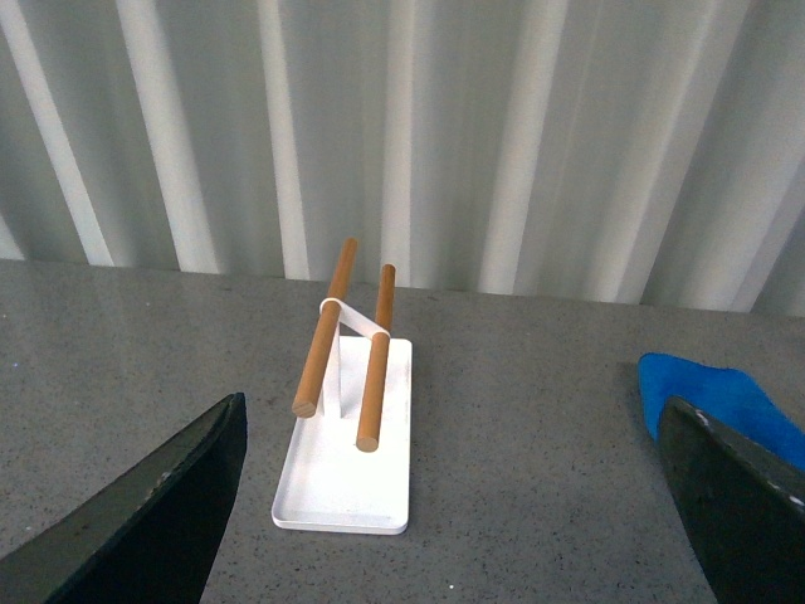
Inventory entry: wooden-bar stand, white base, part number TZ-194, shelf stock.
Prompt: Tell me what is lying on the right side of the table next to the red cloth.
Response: The cloth there is blue, not red.

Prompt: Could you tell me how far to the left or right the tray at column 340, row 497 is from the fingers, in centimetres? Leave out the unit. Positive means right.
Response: -5.9

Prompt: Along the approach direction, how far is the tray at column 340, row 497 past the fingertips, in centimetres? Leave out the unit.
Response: 20.1

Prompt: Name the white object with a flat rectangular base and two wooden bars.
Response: A small rack or stand

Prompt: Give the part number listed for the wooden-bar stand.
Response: The part number listed is TZ-194.

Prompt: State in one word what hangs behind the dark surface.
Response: Curtain

